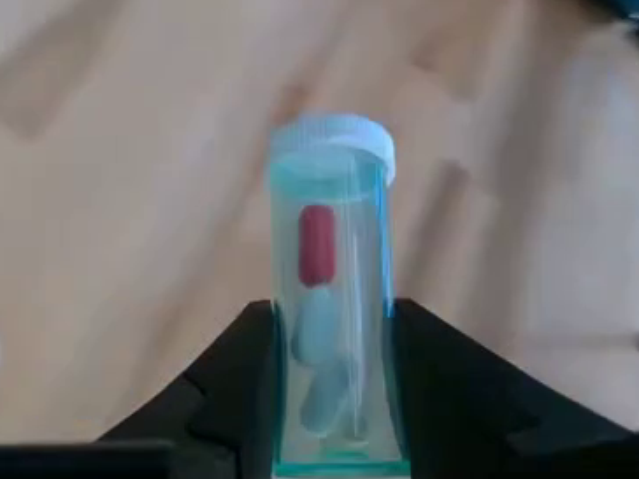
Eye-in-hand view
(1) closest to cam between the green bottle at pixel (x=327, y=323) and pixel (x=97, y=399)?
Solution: green bottle at pixel (x=327, y=323)
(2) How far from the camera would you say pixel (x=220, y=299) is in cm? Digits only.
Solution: 25.1
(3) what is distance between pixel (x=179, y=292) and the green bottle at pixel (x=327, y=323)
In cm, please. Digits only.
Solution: 15.7
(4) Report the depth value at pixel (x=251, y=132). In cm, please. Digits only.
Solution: 27.5
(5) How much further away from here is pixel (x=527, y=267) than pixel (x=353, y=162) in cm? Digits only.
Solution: 25.4
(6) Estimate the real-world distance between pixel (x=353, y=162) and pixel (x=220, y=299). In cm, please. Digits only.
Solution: 16.0
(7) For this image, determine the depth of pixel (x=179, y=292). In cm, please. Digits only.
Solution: 24.2
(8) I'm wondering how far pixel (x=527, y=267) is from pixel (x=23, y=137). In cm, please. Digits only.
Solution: 28.8
